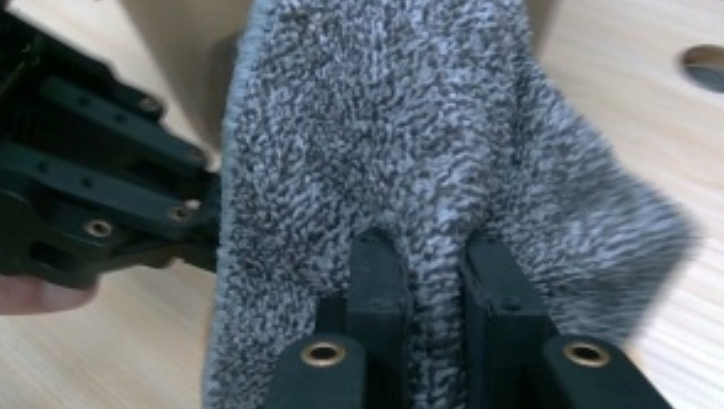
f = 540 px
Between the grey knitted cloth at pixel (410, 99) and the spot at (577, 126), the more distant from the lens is the spot at (577, 126).
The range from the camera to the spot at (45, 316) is 257 millimeters.
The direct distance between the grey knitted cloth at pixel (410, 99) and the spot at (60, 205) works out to 90 millimeters.
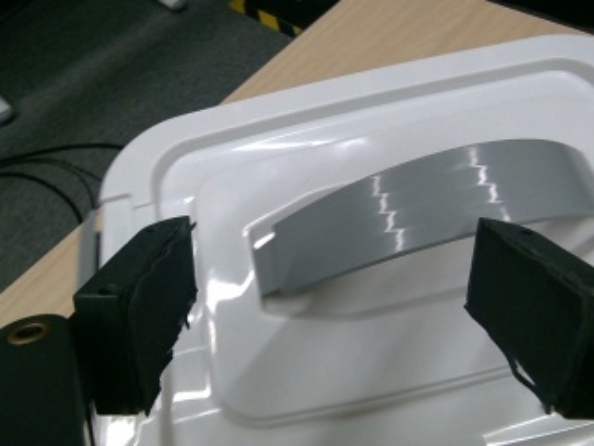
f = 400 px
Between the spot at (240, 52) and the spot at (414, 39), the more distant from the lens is the spot at (240, 52).
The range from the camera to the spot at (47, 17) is 1627 millimeters.
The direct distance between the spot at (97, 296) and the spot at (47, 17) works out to 2030 millimeters.
